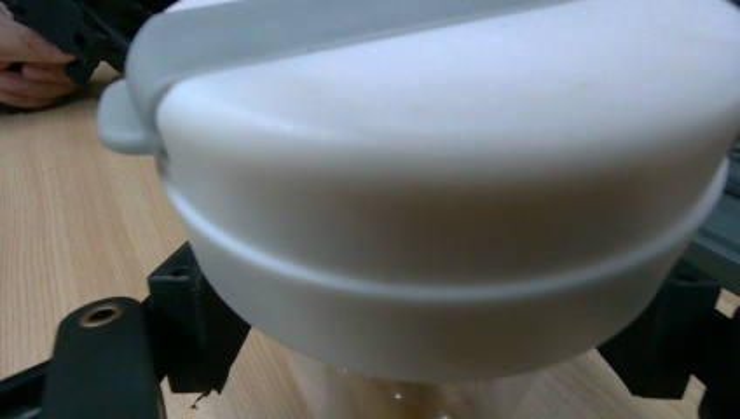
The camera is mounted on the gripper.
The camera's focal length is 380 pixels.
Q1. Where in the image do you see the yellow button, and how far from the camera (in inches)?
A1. I can't find the yellow button in this picture.

Q2. Guess how far the spot at pixel 30,252 is from the lens. Report lengths in inches. Reply in plain English.
A2. Depth: 7.2 inches.

Q3. What is the depth value of the spot at pixel 135,231 in inches? Reply in plain English.
A3. It's about 7.5 inches away.

